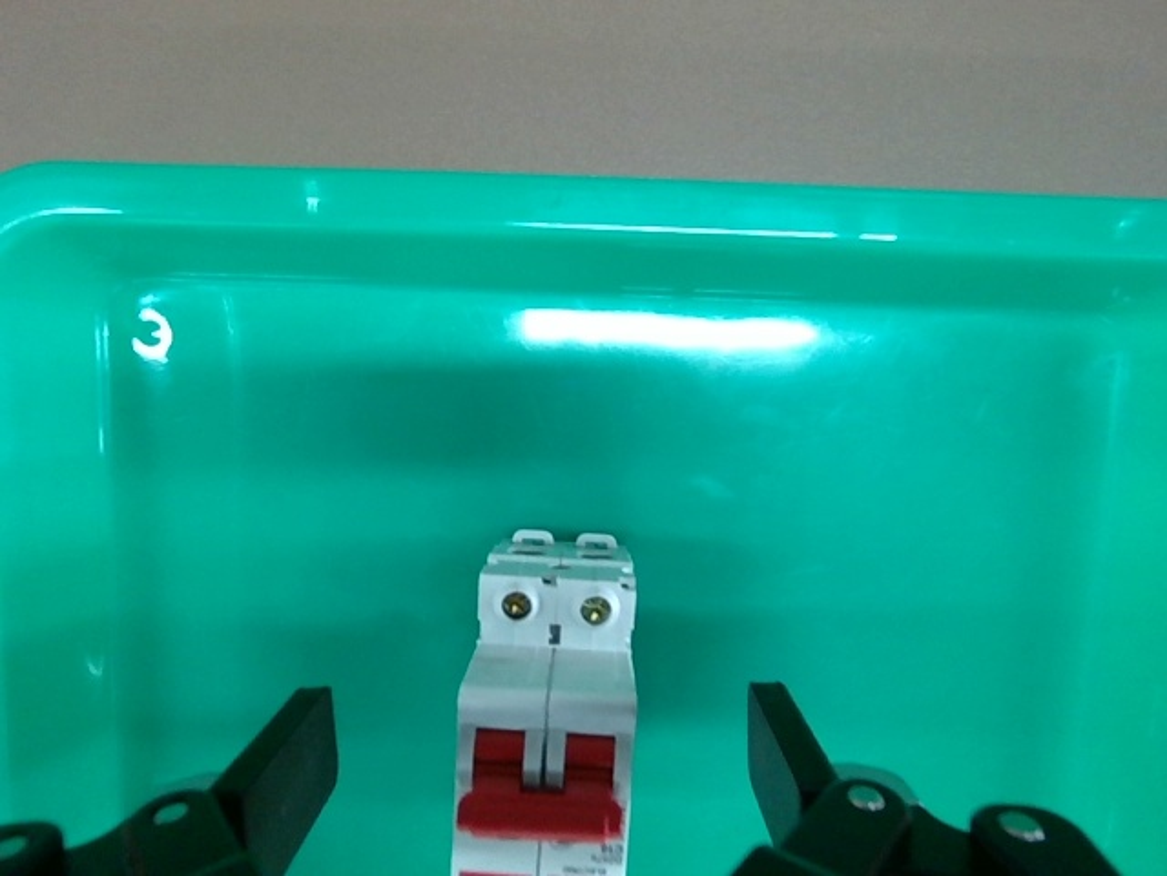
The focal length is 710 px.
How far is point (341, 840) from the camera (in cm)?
21.1
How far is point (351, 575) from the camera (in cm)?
20.2
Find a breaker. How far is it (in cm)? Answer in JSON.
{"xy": [549, 685], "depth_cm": 14.6}
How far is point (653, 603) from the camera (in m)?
0.203
